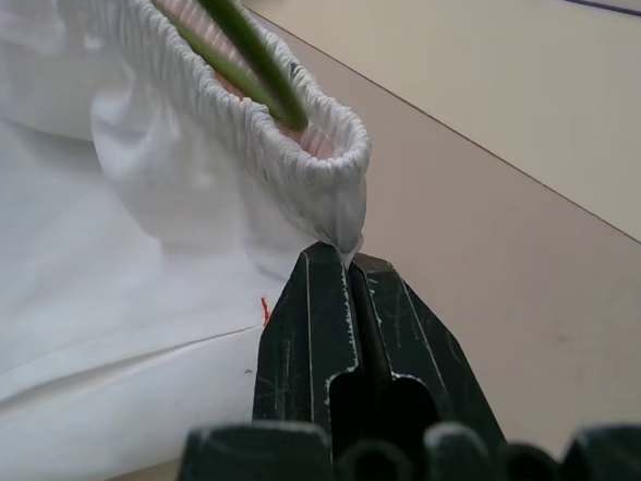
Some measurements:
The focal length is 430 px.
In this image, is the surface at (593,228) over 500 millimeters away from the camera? nope
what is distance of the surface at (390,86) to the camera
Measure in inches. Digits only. 10.2
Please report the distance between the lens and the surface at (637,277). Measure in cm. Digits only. 20.3
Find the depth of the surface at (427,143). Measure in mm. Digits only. 237
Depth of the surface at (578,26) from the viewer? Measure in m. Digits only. 0.317
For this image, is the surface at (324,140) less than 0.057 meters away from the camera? nope
